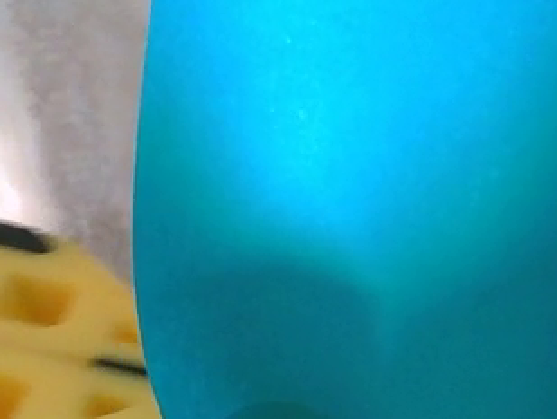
(1) How much farther from the camera is the spot at (130, 116) than the paper plane at (440, 148) in centimeters? A rough figure will do. Leave out the unit.
Solution: 7
(2) The spot at (298, 136) closer than 12 centimetres to the lens? Reply YES or NO.
Solution: YES
(3) The spot at (134, 46) is how far from the camera in centimeters? A rough figure will do. Leave out the unit.
Solution: 12
(4) the depth at the spot at (493, 416) in centimeters? A rough figure will do. Leave out the unit.
Solution: 7
